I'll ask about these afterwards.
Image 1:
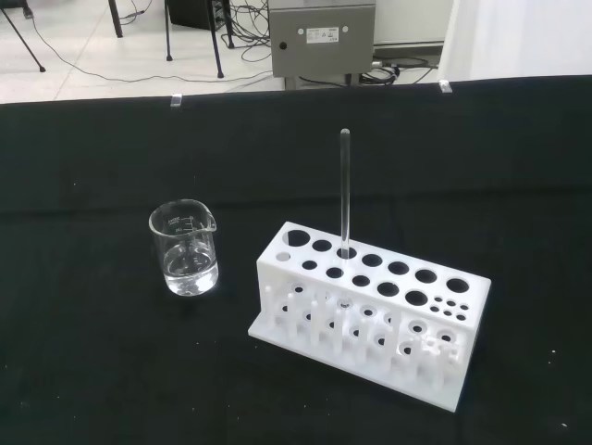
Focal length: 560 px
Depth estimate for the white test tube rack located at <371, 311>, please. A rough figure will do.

559 mm.

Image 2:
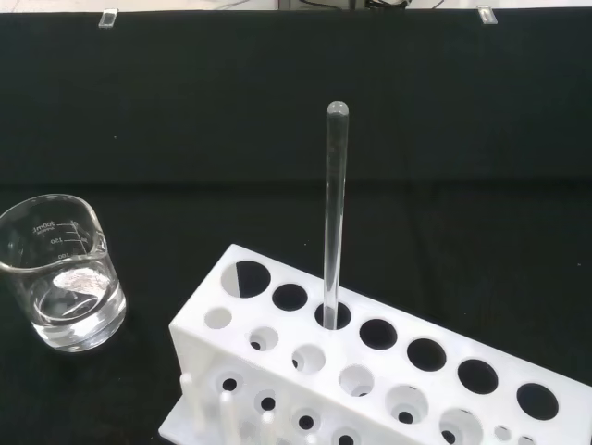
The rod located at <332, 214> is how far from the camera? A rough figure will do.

249 mm.

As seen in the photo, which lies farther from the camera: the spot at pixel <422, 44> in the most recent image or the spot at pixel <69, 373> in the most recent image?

The spot at pixel <422, 44> in the most recent image.

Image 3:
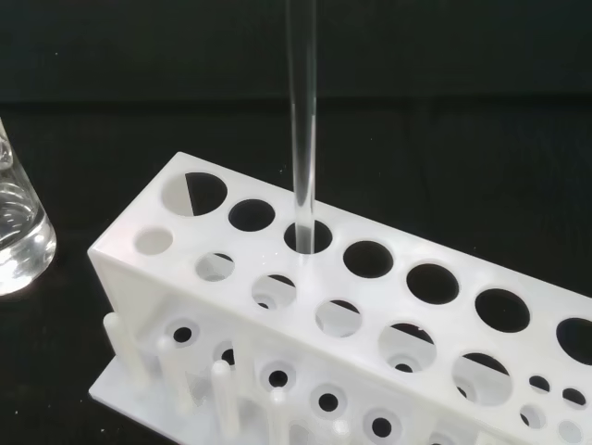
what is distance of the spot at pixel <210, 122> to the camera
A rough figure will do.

432 mm.

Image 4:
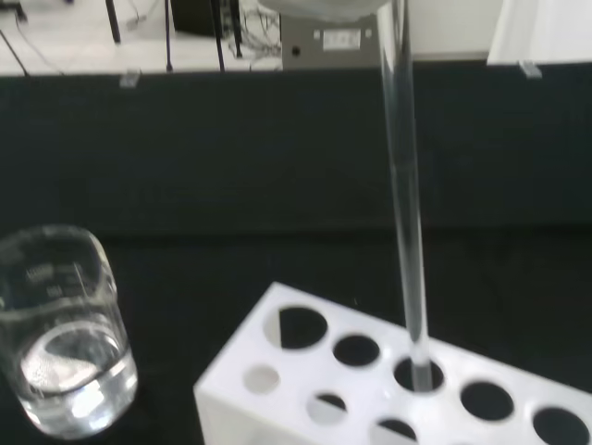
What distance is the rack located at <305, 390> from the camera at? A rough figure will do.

236 mm.

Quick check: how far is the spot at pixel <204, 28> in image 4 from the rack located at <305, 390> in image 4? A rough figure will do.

2834 mm.

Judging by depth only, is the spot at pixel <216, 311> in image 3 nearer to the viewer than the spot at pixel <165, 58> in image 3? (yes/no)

Yes.

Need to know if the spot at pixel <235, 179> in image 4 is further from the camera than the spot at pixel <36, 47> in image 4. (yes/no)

No.

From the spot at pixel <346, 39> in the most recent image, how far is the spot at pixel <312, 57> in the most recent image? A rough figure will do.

140 mm.

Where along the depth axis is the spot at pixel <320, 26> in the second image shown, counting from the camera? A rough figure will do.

738 mm.

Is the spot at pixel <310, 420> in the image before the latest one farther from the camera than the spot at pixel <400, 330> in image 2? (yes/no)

No.

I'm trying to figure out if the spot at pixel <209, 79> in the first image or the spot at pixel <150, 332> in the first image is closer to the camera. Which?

The spot at pixel <150, 332> in the first image.

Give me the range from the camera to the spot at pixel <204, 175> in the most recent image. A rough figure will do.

532 mm.

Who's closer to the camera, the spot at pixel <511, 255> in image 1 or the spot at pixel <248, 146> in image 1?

The spot at pixel <511, 255> in image 1.

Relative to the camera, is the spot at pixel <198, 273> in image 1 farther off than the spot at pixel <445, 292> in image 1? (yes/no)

Yes.

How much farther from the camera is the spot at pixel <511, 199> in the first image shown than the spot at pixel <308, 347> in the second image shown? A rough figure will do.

479 mm.

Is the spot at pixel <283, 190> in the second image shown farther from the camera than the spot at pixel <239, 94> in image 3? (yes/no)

Yes.

